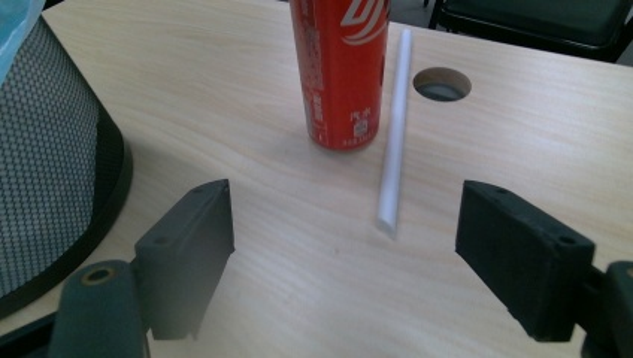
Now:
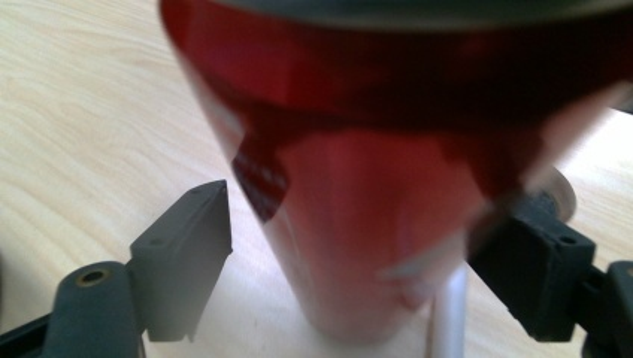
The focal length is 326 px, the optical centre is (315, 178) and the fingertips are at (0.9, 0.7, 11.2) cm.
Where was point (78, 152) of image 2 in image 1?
[159, 86]
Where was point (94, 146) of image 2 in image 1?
[169, 82]
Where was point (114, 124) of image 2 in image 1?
[179, 70]
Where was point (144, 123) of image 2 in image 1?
[199, 68]
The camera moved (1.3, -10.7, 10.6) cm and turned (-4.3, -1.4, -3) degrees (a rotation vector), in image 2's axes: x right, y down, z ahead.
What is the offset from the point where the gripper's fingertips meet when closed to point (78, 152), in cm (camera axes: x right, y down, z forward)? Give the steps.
Same point in image 1: (159, 86)
Lens distortion: small
With the camera's turn undone = (159, 86) rotated by (4.3, 1.4, 3) degrees = (171, 52)
Disparity in y = 52 - 152 = -100 px
Pixels from centre = 52 - 178 = -126 px
Depth = (focal length · move down - pixels from centre · move ahead) / disparity = (326 · (-10.7) - (-126) · 10.6) / (-100) = (-3488.2 - (-1335.6)) / (-100) = -2152.6 / (-100) = 21.5 cm
Right of the camera ≈ -15.9 cm
Down from the camera ≈ -1.7 cm
Offset = (right, down, depth) - fingertips = (-15.9, -1.7, 21.5) - (0.9, 0.7, 11.2) = (-16.8, -2.4, 10.3) cm
Is that point where the fingertips would close? no
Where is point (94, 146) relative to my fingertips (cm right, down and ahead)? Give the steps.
Same point in image 1: (169, 82)
Lens distortion: small
With the camera's turn undone = (169, 82) rotated by (4.3, 1.4, 3) degrees = (181, 48)
Disparity in y = 48 - 146 = -98 px
Pixels from centre = 48 - 178 = -130 px
Depth = (focal length · move down - pixels from centre · move ahead) / disparity = (326 · (-10.7) - (-130) · 10.6) / (-98) = (-3488.2 - (-1378)) / (-98) = -2110.2 / (-98) = 21.5 cm
Right of the camera = (x - centre x) · depth / focal length = (94 - 315) · 21.5 / 326 = -14.6 cm
Down from the camera = (y - centre y) · depth / focal length = (146 - 178) · 21.5 / 326 = -2.1 cm
Offset = (right, down, depth) - fingertips = (-14.6, -2.1, 21.5) - (0.9, 0.7, 11.2) = (-15.5, -2.8, 10.3) cm
Is that point where the fingertips would close? no
